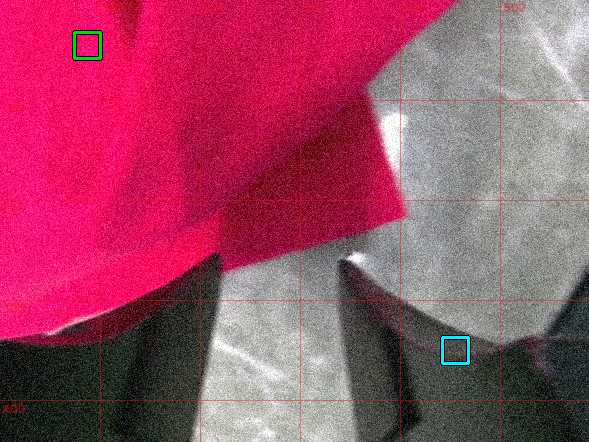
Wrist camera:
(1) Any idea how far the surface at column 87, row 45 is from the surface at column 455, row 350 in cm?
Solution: 15.1
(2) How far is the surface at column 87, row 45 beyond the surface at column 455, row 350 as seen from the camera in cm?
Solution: 6.9
